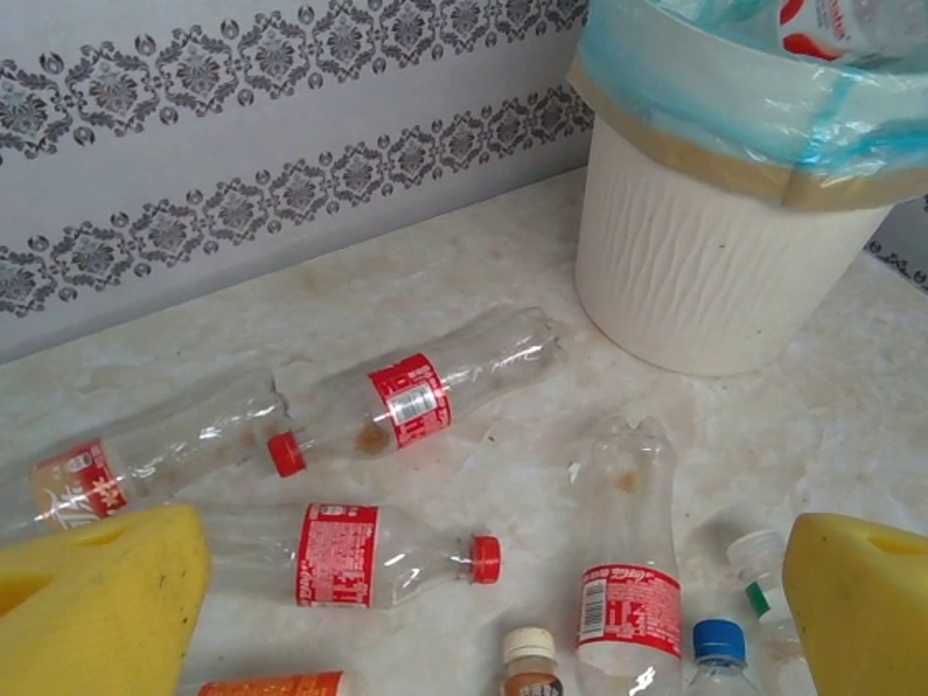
which way do i move the gripper sideways to get away from the brown bottle near (529, 645)? left
The similar bottle near (628, 653) stays still: does the gripper need to go right to line up with it? (yes/no) yes
hey, in this photo is the similar bottle near (628, 653) on the left or right side of the red-labelled bottle near (317, 554)? right
